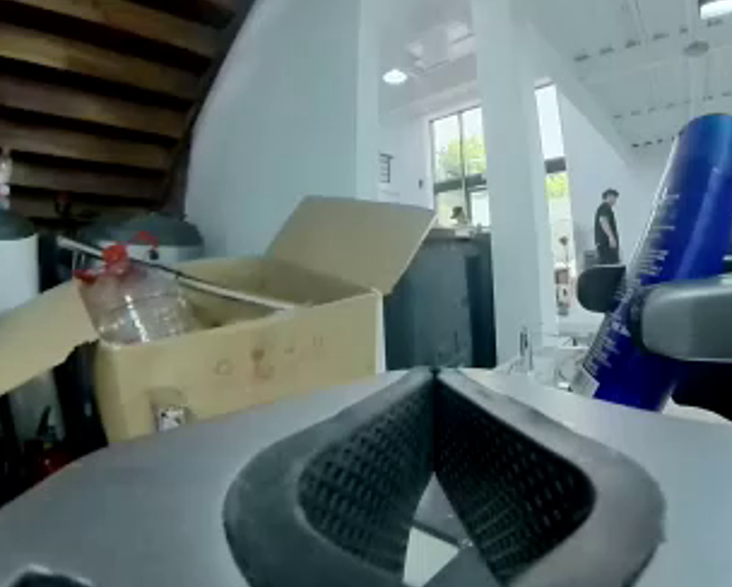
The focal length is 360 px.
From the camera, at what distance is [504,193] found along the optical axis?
1.544 metres

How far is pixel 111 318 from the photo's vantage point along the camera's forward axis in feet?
2.424

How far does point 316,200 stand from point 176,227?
0.691 m

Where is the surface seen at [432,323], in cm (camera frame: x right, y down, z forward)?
(24.3, 11.7, 137.1)

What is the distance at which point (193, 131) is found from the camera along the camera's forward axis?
6.353 ft

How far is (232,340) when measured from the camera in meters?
0.619

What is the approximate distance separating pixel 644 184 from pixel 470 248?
121.12 inches

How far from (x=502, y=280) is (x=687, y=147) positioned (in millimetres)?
1595

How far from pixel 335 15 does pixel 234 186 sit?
0.895 metres

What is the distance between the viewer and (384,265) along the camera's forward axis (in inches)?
34.15

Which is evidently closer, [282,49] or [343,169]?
[343,169]

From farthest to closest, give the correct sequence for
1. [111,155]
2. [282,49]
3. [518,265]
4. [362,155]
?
[111,155]
[518,265]
[282,49]
[362,155]

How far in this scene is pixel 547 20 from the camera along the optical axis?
186.6cm

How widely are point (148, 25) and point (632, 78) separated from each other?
3818 millimetres

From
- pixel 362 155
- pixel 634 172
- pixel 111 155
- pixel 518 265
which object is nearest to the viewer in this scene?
pixel 362 155

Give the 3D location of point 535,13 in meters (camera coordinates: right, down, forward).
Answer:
(1.113, -1.856, 1.773)

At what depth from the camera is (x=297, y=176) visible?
1.291m

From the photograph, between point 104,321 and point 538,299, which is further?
point 538,299

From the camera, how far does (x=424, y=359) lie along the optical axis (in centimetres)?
133.9

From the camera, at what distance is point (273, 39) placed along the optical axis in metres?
1.355

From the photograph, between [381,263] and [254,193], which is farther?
[254,193]

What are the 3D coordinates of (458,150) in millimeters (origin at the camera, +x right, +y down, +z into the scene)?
(836, -1296, 3059)

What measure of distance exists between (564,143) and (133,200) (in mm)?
3834
